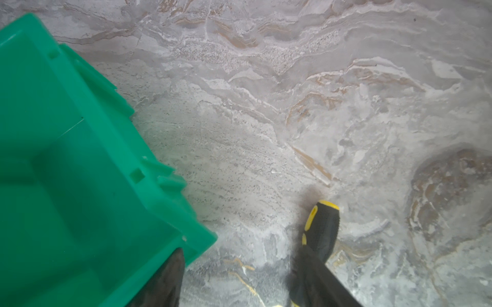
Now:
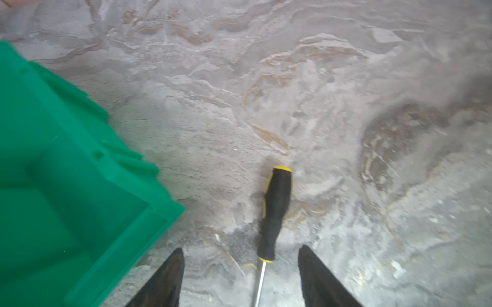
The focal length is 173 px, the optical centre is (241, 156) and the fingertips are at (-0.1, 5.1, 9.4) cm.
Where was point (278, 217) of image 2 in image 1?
[322, 261]
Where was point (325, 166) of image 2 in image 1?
[370, 206]
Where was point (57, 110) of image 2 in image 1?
[91, 110]
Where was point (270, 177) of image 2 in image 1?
[314, 212]
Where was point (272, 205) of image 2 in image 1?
[317, 245]
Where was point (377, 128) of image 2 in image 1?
[429, 171]
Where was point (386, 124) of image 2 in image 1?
[440, 168]
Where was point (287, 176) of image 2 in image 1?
[335, 215]
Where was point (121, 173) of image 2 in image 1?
[162, 200]
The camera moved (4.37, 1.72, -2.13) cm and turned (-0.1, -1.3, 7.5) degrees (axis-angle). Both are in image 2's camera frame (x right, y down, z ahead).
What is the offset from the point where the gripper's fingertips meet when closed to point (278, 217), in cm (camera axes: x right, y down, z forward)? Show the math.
Same point in image 1: (322, 261)
Lens distortion: small
With the camera's turn undone = (322, 261) rotated by (0.1, 1.3, -7.5) degrees = (340, 250)
Shift in x = 340 - 278 = 62 px
Pixels from centre = 340 - 241 = 99 px
Depth = (focal length * move right - pixels from centre * move ahead) / shift = (173 * 4.37 - 99 * (-2.13)) / 62 = (756.01 - (-210.87)) / 62 = 966.88 / 62 = 15.6 cm
Right of the camera ~ 3.3 cm
Down from the camera ~ 5.2 cm
From the fingertips = (right, down, depth) - fingertips = (3.3, 5.2, 15.6) - (-0.1, 5.1, 9.4) = (3.4, 0.1, 6.2) cm
Between the fingers? no
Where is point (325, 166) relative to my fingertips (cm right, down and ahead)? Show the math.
Same point in image 1: (370, 206)
Lens distortion: small
With the camera's turn undone = (370, 206) rotated by (0.1, 1.3, -7.5) degrees = (382, 189)
Shift in x = 382 - 325 = 57 px
Pixels from centre = 382 - 241 = 141 px
Depth = (focal length * move right - pixels from centre * move ahead) / shift = (173 * 4.37 - 141 * (-2.13)) / 57 = (756.01 - (-300.33)) / 57 = 1056.34 / 57 = 18.5 cm
Right of the camera = (x - centre x) * depth / focal length = (325 - 241) * 18.5 / 173 = 9.0 cm
Down from the camera = (y - centre y) * depth / focal length = (166 - 156) * 18.5 / 173 = 1.1 cm
From the fingertips = (right, down, depth) - fingertips = (9.0, 1.1, 18.5) - (-0.1, 5.1, 9.4) = (9.1, -4.0, 9.1) cm
Between the fingers? no
